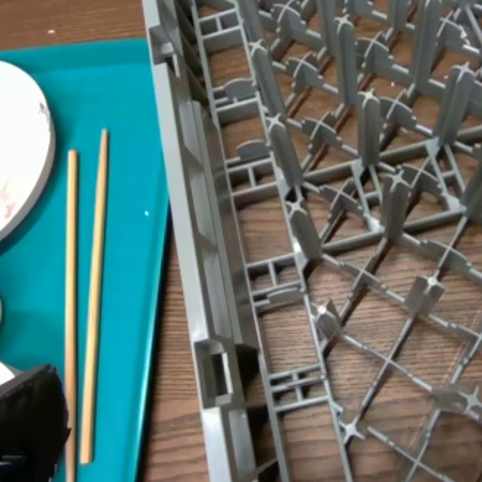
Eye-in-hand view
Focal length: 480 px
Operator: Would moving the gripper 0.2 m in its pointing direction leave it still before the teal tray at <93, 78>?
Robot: Yes.
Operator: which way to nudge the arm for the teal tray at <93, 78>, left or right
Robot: That's left.
